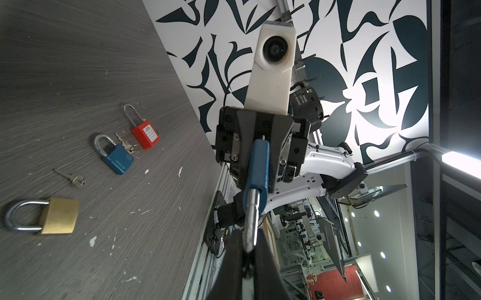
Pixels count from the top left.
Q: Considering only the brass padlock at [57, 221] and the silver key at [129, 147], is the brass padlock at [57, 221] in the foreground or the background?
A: the foreground
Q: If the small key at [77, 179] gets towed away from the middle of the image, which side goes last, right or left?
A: right
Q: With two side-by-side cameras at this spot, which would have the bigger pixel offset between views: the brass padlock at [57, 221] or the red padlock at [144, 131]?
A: the brass padlock
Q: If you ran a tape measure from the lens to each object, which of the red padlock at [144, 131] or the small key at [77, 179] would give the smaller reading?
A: the small key
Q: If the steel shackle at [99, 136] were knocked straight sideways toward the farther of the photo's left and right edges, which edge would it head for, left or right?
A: right
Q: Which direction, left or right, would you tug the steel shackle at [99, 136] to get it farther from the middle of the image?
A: left
